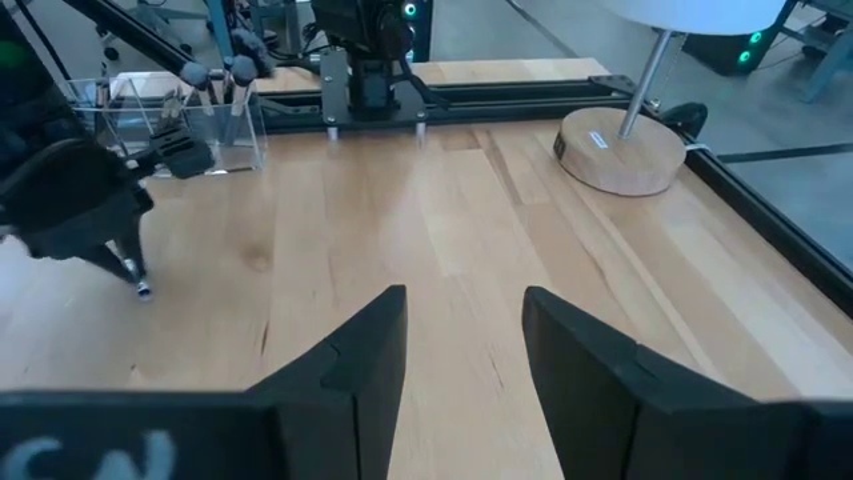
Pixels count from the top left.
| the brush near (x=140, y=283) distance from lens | 34.4 cm |
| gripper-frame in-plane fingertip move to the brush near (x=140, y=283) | 24.0 cm left / 9.9 cm down |
